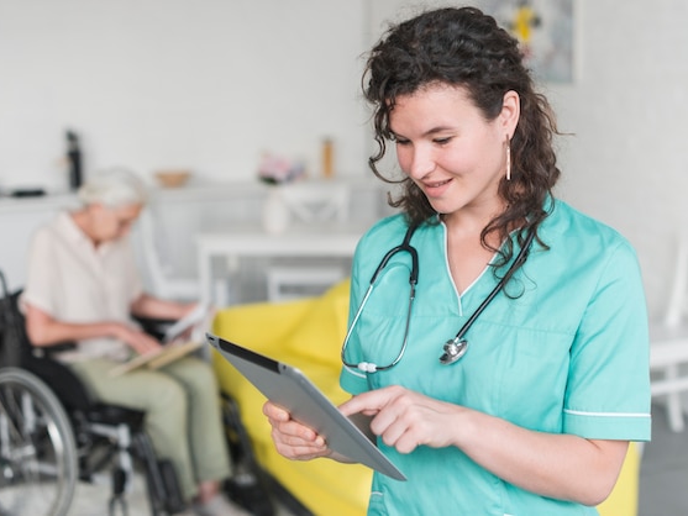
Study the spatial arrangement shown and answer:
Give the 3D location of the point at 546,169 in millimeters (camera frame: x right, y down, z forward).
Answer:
(269, -117, 1282)

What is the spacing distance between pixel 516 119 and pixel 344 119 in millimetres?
5282

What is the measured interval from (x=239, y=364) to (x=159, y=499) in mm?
1979

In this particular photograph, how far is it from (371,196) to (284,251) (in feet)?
5.60

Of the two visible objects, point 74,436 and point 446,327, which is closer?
point 446,327

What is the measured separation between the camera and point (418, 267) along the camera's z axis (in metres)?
1.34

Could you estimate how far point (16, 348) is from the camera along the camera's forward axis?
307 cm

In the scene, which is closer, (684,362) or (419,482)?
(419,482)

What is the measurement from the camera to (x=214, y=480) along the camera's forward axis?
3.31 meters

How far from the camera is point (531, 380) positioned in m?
1.19

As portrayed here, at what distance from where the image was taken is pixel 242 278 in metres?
6.09

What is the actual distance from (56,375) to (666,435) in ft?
7.87

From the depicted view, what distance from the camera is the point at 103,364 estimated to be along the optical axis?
125 inches

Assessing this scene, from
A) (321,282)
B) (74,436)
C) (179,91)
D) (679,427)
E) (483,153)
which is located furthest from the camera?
(179,91)

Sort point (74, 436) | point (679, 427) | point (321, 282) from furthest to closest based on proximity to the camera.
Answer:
point (321, 282) → point (679, 427) → point (74, 436)

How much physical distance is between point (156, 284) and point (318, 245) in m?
0.97

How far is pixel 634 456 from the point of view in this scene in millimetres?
2366

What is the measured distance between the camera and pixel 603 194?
15.0 ft

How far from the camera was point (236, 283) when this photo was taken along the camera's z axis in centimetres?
591

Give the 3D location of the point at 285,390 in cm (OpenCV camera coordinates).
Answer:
(-7, 16, 114)

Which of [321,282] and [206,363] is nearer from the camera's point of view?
[206,363]

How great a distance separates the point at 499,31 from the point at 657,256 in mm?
3301

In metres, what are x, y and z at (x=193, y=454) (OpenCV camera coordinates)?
(-0.51, 0.67, 3.30)
